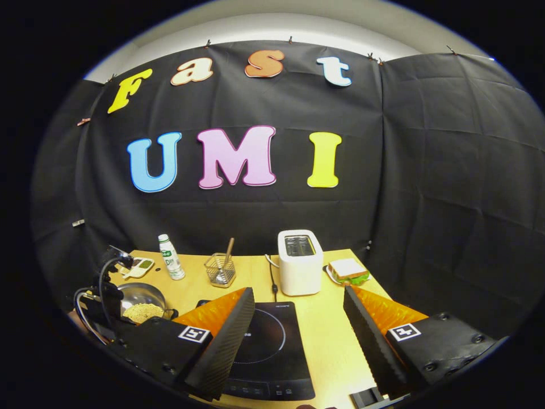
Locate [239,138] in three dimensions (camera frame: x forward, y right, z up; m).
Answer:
(0.817, -0.168, 0.360)

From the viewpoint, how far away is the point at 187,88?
0.718 meters

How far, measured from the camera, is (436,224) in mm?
595

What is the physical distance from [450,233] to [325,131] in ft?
2.814

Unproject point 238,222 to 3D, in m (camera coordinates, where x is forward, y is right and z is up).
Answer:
(0.906, -0.175, -0.101)

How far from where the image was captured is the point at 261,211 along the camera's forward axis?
0.905 meters

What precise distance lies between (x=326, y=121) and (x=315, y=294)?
0.902 m

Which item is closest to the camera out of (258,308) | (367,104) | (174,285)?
(258,308)

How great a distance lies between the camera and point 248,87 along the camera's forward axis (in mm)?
760

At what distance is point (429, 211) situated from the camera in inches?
25.05

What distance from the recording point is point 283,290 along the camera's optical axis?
517 mm

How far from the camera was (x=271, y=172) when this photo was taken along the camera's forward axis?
86.7 cm

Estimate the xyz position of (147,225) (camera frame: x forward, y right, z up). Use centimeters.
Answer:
(83.4, -70.4, -12.1)

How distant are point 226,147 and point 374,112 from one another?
892mm

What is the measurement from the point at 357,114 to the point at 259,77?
23.60 inches

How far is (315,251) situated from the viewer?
1.630 ft

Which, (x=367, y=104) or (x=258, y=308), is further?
(x=367, y=104)

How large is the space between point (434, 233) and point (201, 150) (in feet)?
4.013

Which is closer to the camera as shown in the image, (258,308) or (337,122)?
(258,308)

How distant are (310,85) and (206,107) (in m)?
0.569

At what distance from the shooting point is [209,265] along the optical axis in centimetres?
66.4

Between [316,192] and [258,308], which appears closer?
[258,308]

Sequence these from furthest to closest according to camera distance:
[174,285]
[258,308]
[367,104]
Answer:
[367,104], [174,285], [258,308]
